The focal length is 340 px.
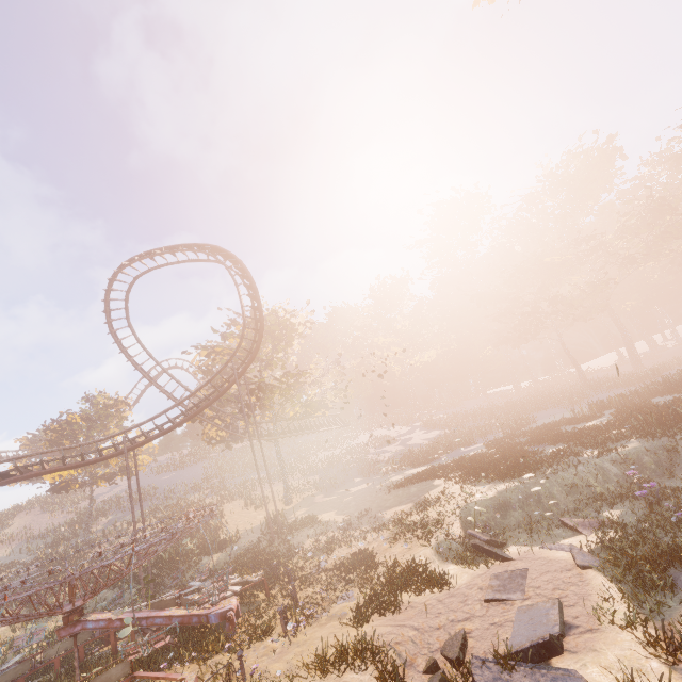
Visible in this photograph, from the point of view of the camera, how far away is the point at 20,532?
45.9m

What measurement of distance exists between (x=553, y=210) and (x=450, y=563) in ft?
194

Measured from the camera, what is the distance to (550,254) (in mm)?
52875

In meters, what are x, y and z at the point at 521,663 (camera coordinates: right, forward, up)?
(3.34, 6.31, -5.96)

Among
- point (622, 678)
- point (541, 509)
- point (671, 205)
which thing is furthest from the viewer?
point (671, 205)

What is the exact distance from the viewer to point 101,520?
144 ft

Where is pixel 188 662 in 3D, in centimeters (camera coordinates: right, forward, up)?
(-439, 978, -922)

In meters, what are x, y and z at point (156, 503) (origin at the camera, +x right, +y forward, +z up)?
(-24.91, 45.94, -21.89)

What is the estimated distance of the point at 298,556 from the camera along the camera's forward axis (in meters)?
16.8

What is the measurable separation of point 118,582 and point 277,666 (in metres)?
21.4

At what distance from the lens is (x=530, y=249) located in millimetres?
57719

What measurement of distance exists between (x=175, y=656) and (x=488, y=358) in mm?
62137

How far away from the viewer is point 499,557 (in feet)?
35.7

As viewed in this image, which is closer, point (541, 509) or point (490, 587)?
point (490, 587)

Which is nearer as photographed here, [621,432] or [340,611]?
[340,611]

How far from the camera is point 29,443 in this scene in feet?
177

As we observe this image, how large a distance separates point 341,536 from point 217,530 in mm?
18279

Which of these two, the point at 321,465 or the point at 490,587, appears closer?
the point at 490,587

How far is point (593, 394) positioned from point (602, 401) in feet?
49.9

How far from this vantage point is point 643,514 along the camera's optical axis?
10531 mm

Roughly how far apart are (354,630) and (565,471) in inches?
424

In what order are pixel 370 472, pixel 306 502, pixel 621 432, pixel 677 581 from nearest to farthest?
1. pixel 677 581
2. pixel 621 432
3. pixel 306 502
4. pixel 370 472

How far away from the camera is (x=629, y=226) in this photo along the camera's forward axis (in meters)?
47.3
